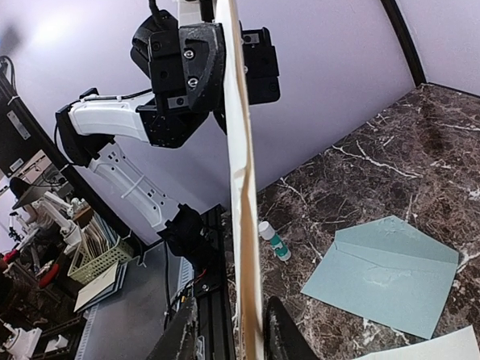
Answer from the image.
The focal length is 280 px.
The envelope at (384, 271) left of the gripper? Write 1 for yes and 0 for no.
0

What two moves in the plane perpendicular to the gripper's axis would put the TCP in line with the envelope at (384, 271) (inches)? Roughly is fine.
Right 9in / down 8in.

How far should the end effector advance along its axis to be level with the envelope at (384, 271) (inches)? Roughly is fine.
7in.

